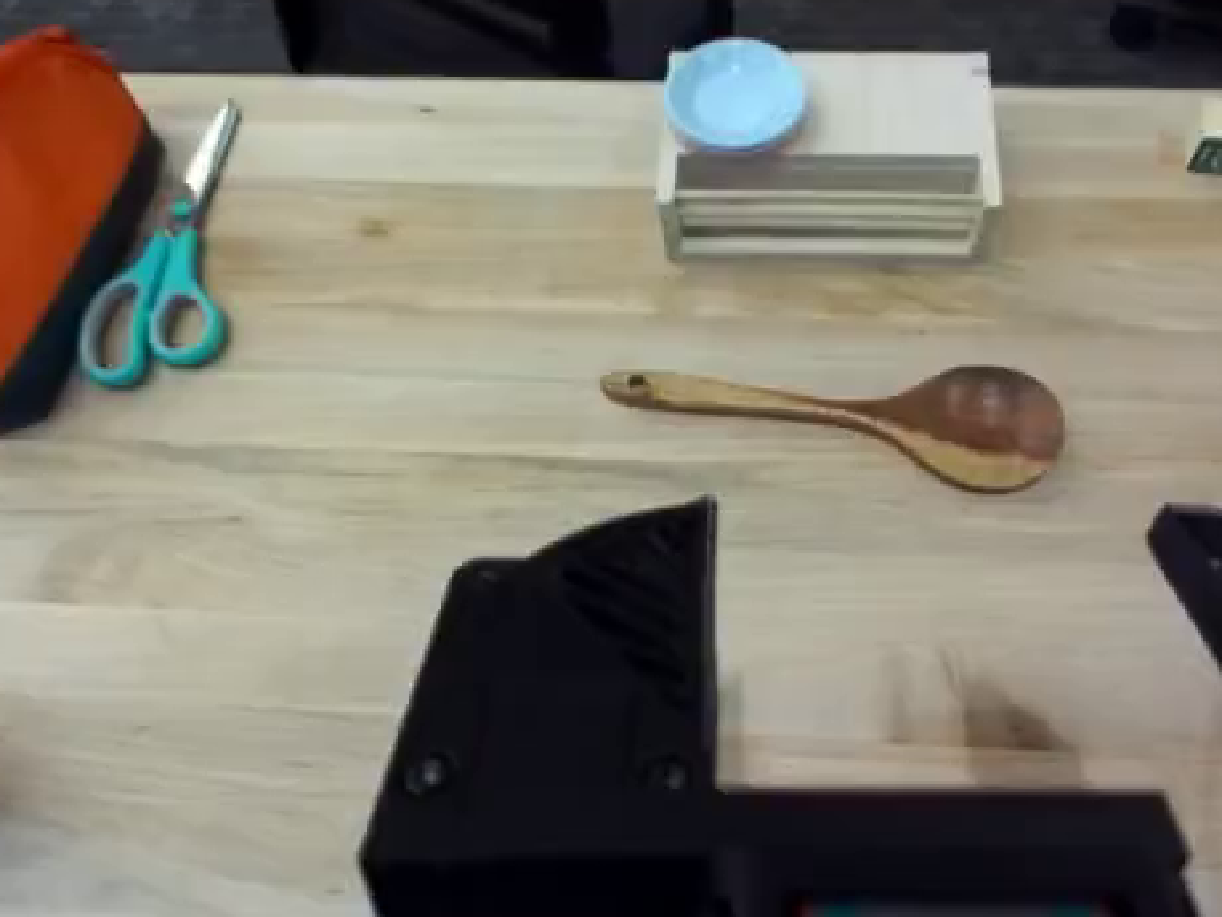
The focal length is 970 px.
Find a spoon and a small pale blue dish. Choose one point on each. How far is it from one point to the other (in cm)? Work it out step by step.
Spoon: pixel (973, 421), depth ≈ 50.0 cm
Small pale blue dish: pixel (737, 81), depth ≈ 53.9 cm
Difference in the image plane ≈ 22.6 cm
Depth difference = 53.9 - 50.0 = 3.9 cm
Total distance = sqrt(difference in the image plane^2 + depth difference^2) = sqrt(22.6^2 + 3.9^2) = 22.9 cm
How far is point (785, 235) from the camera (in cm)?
55.9
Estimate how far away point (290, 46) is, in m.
1.25
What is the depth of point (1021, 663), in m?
0.46
